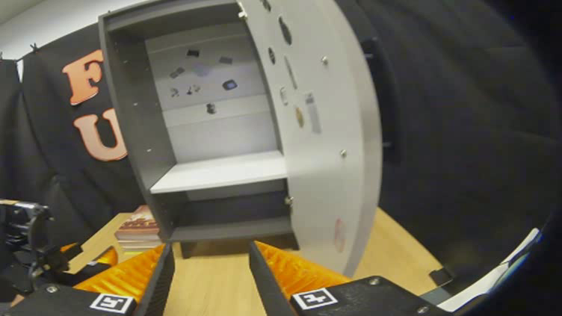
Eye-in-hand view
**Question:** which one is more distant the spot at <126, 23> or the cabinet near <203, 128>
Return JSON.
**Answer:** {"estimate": "cabinet near <203, 128>"}

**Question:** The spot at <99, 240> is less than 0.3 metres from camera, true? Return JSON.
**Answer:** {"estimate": false}

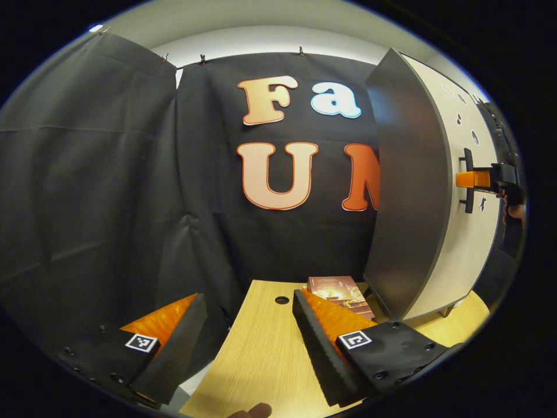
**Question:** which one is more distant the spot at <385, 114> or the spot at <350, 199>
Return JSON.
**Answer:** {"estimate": "spot at <350, 199>"}

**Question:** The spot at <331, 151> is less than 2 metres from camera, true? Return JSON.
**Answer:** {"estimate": true}

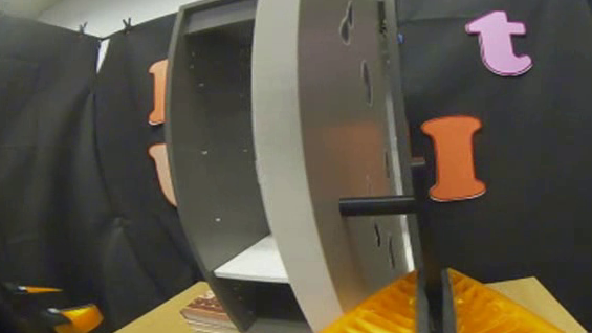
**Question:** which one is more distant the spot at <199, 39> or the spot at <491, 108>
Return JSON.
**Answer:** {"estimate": "spot at <491, 108>"}

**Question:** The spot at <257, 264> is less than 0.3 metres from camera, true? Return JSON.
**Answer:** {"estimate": false}

